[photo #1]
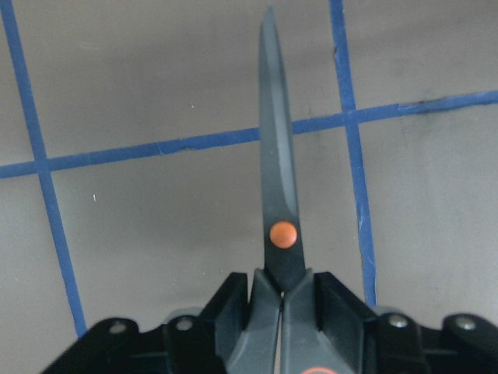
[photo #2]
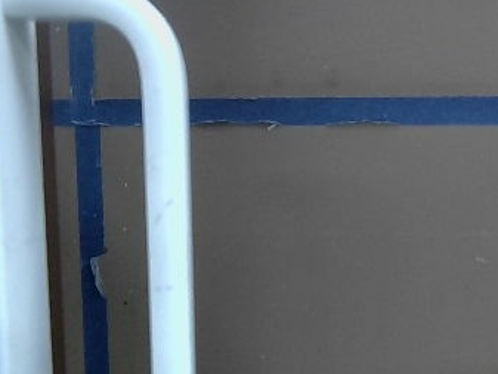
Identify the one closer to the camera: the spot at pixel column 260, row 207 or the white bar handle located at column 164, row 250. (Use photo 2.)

The white bar handle located at column 164, row 250.

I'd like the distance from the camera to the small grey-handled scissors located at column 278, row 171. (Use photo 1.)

13.9 cm.

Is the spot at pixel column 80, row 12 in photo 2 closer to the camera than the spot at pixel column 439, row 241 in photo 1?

Yes.

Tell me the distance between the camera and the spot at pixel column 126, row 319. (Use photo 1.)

10.2 cm.

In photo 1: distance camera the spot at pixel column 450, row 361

9.5 cm.

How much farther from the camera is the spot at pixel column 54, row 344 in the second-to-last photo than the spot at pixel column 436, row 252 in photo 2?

5.7 cm.

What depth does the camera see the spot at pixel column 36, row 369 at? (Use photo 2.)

16.3 cm.

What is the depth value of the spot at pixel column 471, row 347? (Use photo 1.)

9.1 cm.

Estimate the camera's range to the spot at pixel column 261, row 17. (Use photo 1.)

26.1 cm.

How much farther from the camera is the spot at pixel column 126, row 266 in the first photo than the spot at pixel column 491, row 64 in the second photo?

6.0 cm.

